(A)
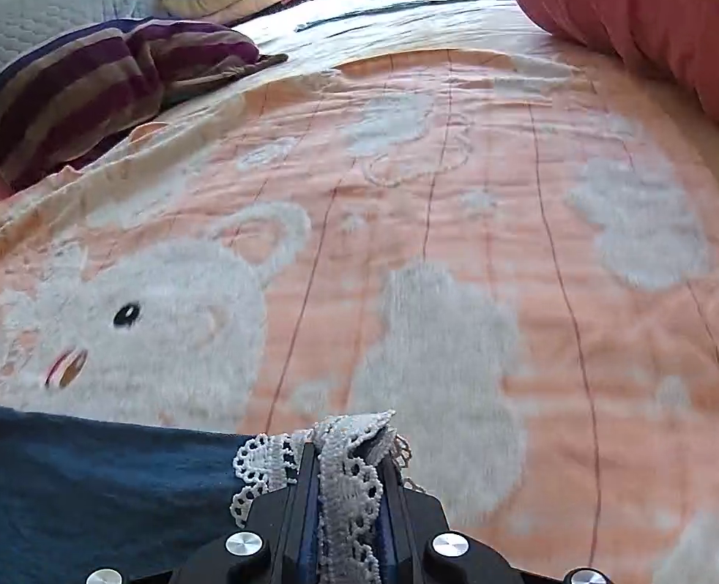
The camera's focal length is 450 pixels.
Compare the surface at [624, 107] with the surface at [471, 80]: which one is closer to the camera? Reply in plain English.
Checking the surface at [624, 107] against the surface at [471, 80], the one with less depth is the surface at [624, 107].

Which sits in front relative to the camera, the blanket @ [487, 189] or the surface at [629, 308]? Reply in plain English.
Of the blanket @ [487, 189] and the surface at [629, 308], the one in front from the camera's view is the surface at [629, 308].

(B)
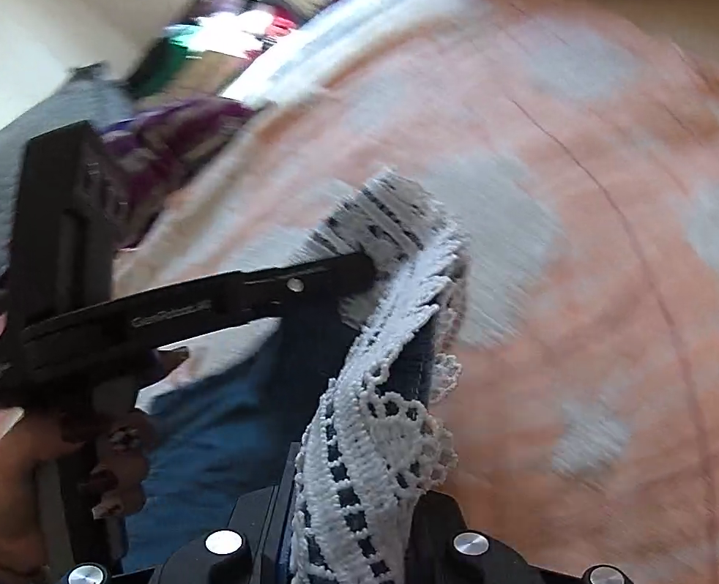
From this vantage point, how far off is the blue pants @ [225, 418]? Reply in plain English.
The estimated depth of the blue pants @ [225, 418] from the camera is 0.259 meters.

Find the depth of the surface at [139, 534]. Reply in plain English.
The surface at [139, 534] sits 0.237 meters from the camera.

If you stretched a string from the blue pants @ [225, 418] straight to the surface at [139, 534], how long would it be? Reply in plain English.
The Euclidean distance from the blue pants @ [225, 418] to the surface at [139, 534] measures 0.102 meters.

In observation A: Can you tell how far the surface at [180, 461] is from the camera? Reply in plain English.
Relative to the camera, the surface at [180, 461] sits at a depth of 0.155 meters.

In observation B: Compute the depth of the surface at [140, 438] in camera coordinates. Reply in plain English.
Looking through the camera, the surface at [140, 438] is about 0.165 meters away.

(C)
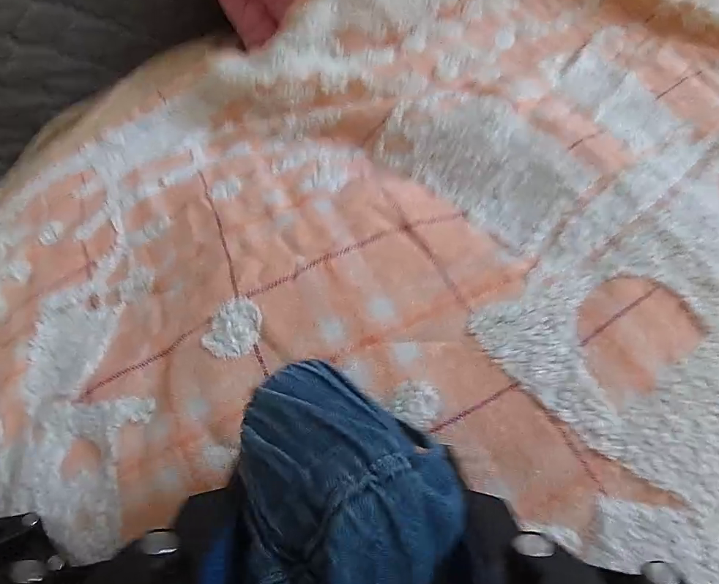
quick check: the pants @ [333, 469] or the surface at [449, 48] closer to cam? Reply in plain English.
The nearer to the camera, of the pants @ [333, 469] and the surface at [449, 48], is the pants @ [333, 469].

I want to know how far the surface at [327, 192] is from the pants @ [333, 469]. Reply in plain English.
A straight line from the surface at [327, 192] to the pants @ [333, 469] would be 0.150 meters long.

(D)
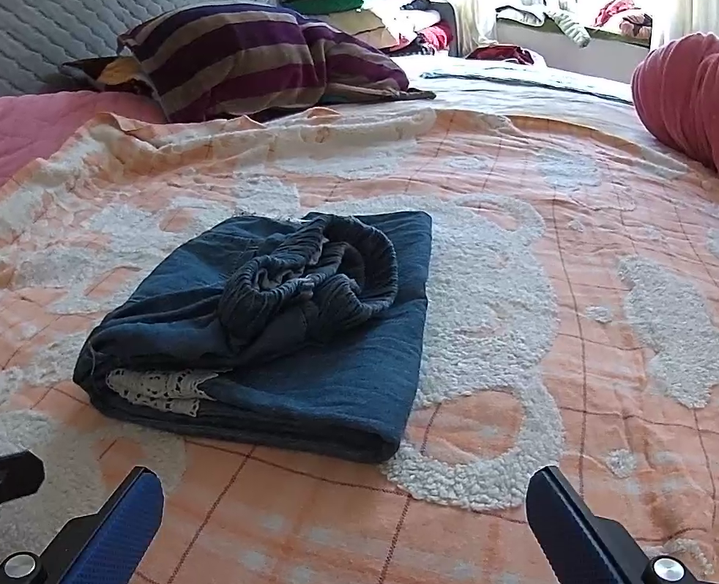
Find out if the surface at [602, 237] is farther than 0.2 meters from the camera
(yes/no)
yes

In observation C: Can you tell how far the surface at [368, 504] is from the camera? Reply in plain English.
The distance between the lens and the surface at [368, 504] is 0.078 meters.

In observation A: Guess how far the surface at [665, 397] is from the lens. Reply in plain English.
The estimated depth of the surface at [665, 397] from the camera is 0.168 meters.

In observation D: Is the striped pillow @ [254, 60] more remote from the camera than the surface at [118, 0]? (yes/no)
no

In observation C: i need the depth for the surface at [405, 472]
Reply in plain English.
The distance from the camera to the surface at [405, 472] is 0.083 meters.

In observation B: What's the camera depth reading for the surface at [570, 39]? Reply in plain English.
In camera coordinates, the surface at [570, 39] has a depth of 0.345 meters.

